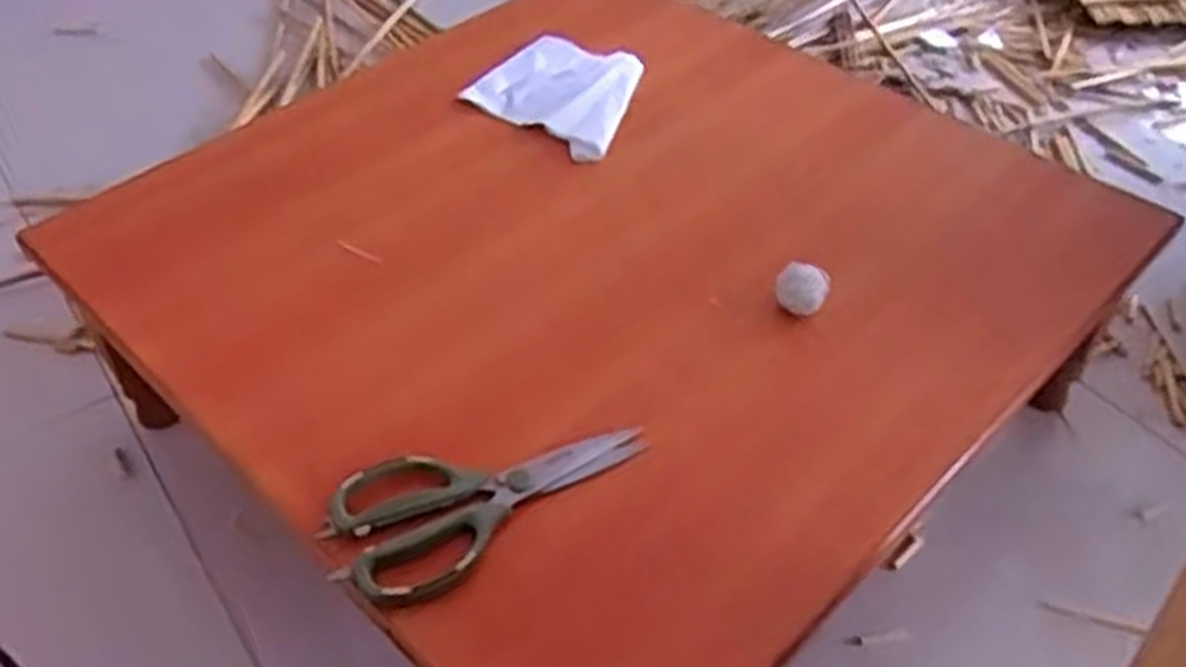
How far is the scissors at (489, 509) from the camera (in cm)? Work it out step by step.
Edge pixels: (359, 595), (640, 437)
True size across the view ≈ 21.1 cm
Size in the image = √((640 − 359)² + (595 − 437)²) = 322 px
Focal length ≈ 1030 px
Depth = focal length × true size ÷ size in the image = 1030 × 21.1 ÷ 322 = 67.5 cm
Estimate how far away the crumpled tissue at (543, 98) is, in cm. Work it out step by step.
Edge pixels: (466, 86), (602, 159)
True size across the view ≈ 15.1 cm
Size in the image = √((602 − 466)² + (159 − 86)²) = 154 px
Depth = focal length × true size ÷ size in the image = 1030 × 15.1 ÷ 154 = 101.0 cm
